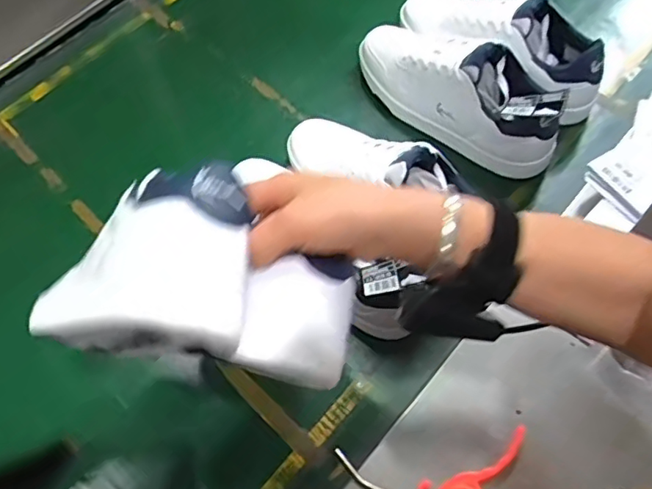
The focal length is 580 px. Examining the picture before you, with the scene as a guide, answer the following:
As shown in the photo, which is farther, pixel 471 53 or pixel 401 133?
pixel 401 133

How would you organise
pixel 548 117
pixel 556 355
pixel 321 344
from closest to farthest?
pixel 321 344 < pixel 556 355 < pixel 548 117

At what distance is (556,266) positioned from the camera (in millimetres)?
364

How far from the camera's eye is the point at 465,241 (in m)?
0.363

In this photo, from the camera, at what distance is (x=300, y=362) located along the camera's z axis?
1.178ft

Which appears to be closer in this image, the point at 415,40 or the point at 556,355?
the point at 556,355

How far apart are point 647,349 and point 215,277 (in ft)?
0.875

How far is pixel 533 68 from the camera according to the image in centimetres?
71.3

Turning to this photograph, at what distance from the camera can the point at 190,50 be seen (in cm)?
89.6

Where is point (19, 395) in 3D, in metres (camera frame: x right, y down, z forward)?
(-0.333, 0.164, 0.635)

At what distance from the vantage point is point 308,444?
1.942ft

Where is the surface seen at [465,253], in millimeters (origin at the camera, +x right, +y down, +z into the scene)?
(87, 6, 362)

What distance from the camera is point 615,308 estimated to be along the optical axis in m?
0.357

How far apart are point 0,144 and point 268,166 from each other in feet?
1.301

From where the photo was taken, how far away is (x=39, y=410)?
2.072 ft

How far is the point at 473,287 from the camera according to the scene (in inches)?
14.61

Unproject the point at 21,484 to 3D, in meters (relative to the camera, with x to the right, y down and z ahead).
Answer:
(-0.231, 0.182, 0.444)

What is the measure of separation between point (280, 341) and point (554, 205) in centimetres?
48.8

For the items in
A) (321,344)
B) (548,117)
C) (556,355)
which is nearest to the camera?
(321,344)

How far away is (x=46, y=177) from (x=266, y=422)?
443 mm

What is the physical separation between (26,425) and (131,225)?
0.397m

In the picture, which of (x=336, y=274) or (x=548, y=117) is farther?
(x=548, y=117)

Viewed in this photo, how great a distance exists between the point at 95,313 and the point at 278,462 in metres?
0.318
